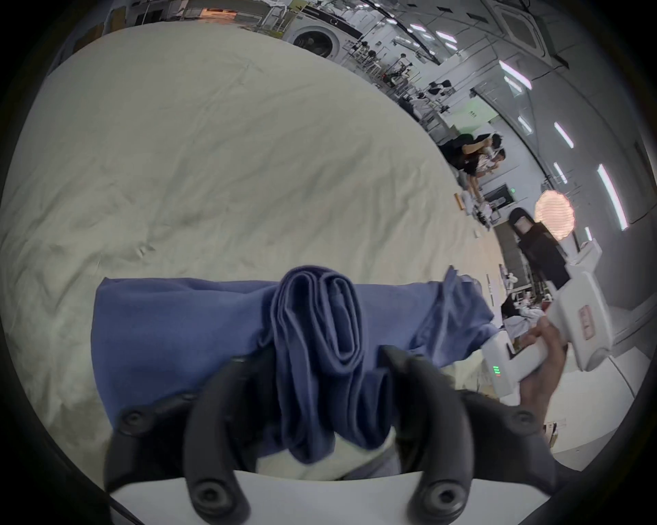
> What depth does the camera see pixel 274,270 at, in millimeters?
144 millimeters
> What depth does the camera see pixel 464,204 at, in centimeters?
69.8 centimeters
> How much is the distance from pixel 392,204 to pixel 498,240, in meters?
3.538 meters
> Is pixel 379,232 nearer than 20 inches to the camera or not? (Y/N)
Y
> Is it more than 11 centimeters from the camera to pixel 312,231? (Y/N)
Y
